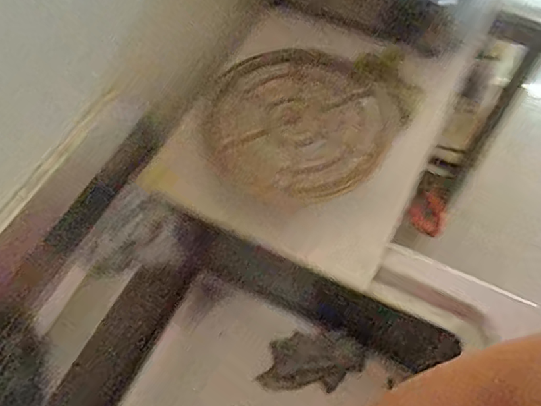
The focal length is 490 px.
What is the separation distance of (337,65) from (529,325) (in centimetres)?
40.6

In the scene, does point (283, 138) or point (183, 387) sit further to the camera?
point (183, 387)

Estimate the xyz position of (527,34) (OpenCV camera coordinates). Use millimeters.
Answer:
(464, -303, 884)

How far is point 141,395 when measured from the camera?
0.714 meters

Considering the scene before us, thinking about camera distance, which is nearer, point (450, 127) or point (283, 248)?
point (283, 248)

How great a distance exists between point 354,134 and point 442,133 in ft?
2.835

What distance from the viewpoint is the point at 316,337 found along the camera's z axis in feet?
2.563

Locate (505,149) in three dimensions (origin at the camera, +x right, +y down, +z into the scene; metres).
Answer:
(0.754, -0.172, 1.571)

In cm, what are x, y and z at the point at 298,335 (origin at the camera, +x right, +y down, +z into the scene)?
(4.4, 21.0, 77.9)

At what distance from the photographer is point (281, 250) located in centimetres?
62.2

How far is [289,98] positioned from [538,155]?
4.192ft

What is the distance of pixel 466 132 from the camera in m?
1.384

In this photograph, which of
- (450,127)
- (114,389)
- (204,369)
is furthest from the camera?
(450,127)

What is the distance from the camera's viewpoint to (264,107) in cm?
65.8

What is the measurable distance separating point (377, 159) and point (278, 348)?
352mm

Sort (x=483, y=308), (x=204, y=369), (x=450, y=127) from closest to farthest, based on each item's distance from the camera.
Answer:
(x=483, y=308) → (x=204, y=369) → (x=450, y=127)

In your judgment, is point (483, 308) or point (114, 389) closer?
point (483, 308)

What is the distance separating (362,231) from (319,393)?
302mm

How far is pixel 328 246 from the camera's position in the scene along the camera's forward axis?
2.047ft

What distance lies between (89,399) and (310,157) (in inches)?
17.51

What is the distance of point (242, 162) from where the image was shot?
62.0cm

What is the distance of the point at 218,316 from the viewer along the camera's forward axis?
79.1cm

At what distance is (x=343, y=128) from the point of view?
0.627 meters
